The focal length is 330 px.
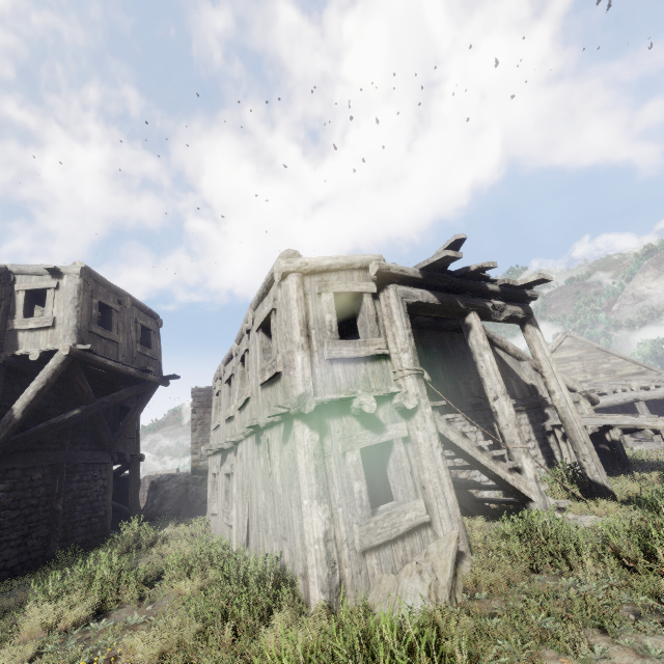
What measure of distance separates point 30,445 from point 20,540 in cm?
254

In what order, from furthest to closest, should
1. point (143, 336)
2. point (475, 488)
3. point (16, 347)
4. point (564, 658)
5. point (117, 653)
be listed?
point (143, 336) → point (16, 347) → point (475, 488) → point (117, 653) → point (564, 658)

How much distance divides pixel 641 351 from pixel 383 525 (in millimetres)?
84259

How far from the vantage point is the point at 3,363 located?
9.50 meters

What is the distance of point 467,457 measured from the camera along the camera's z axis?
6199 mm

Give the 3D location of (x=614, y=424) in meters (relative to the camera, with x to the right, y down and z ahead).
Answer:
(7.65, 2.51, 8.98)

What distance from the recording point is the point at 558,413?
8.07 metres

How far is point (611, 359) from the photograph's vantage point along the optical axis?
18.7 metres

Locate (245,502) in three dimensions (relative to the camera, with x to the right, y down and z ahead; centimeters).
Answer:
(-187, 368, 715)

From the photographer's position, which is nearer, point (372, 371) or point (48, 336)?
point (372, 371)

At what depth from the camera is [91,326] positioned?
1051 cm

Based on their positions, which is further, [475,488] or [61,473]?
[61,473]

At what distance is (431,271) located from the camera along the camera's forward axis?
23.9 feet

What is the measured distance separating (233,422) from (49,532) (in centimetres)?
682

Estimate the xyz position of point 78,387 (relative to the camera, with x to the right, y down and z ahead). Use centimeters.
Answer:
(-808, 177, 1057)

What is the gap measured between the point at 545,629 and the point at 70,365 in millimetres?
12163

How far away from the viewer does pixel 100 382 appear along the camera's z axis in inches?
514

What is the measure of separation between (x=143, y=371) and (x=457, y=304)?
1154 cm

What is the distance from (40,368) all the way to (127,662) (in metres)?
10.1

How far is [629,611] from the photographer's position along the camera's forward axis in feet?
11.1

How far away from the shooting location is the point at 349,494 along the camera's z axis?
495cm

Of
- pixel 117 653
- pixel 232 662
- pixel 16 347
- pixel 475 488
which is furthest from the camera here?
pixel 16 347

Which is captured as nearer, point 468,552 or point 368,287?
point 468,552
